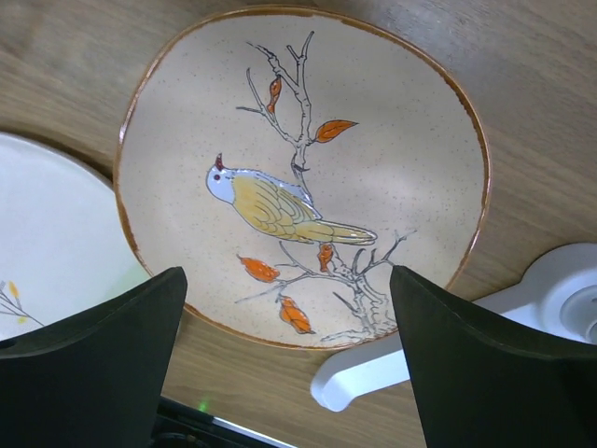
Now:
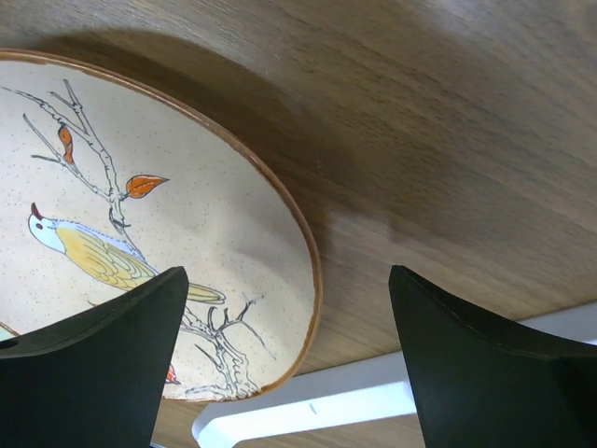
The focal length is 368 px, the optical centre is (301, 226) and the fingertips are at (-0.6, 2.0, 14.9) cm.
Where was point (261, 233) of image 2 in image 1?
[431, 166]
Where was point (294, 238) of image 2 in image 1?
[469, 163]
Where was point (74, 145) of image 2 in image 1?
[280, 95]
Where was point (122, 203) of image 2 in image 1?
[307, 148]
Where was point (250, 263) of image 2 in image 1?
[411, 198]
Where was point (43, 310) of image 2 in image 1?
[192, 266]
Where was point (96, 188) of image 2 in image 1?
[287, 135]
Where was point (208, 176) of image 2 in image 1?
[397, 117]
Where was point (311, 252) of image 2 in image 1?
[485, 172]
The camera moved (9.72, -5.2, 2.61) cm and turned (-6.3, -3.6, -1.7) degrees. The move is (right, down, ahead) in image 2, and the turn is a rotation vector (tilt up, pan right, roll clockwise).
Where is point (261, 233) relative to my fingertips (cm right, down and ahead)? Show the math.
Match in image 1: (431, 166)
Lens distortion: small
Corrected for the turn = (431, 166) rotated by (6.3, 3.6, 1.7) degrees = (464, 126)
Parallax in x = 464 − 261 = 203 px
Pixels from centre = 464 − 301 = 163 px
Depth = (focal length × move right − pixels from centre × move ahead) / parallax = (368 × 9.72 − 163 × 2.61) / 203 = (3576.96 − 425.43) / 203 = 3151.53 / 203 = 15.5 cm
Right of the camera = (x − centre x) × depth / focal length = (261 − 301) × 15.5 / 368 = -1.7 cm
Down from the camera = (y − centre y) × depth / focal length = (233 − 226) × 15.5 / 368 = 0.3 cm
Offset = (right, down, depth) − fingertips = (-1.7, 0.3, 15.5) − (-0.6, 2.0, 14.9) = (-1.1, -1.7, 0.6) cm
Would the fingertips close on that exact spot? no
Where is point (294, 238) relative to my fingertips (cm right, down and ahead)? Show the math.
Match in image 1: (469, 163)
Lens distortion: small
Corrected for the turn = (469, 163) rotated by (6.3, 3.6, 1.7) degrees = (505, 123)
Parallax in x = 505 − 294 = 211 px
Pixels from centre = 505 − 301 = 204 px
Depth = (focal length × move right − pixels from centre × move ahead) / parallax = (368 × 9.72 − 204 × 2.61) / 211 = (3576.96 − 532.44) / 211 = 3044.52 / 211 = 14.4 cm
Right of the camera = (x − centre x) × depth / focal length = (294 − 301) × 14.4 / 368 = -0.3 cm
Down from the camera = (y − centre y) × depth / focal length = (238 − 226) × 14.4 / 368 = 0.5 cm
Offset = (right, down, depth) − fingertips = (-0.3, 0.5, 14.4) − (-0.6, 2.0, 14.9) = (0.3, -1.5, -0.5) cm
Would the fingertips close on that exact spot? maybe
